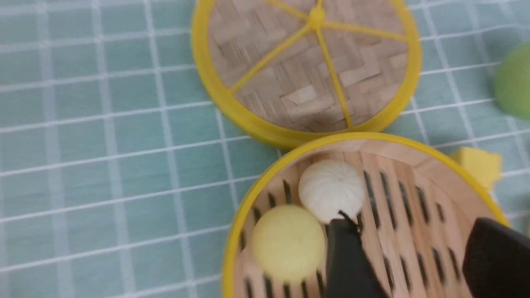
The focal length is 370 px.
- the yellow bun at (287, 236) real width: 5.6 centimeters.
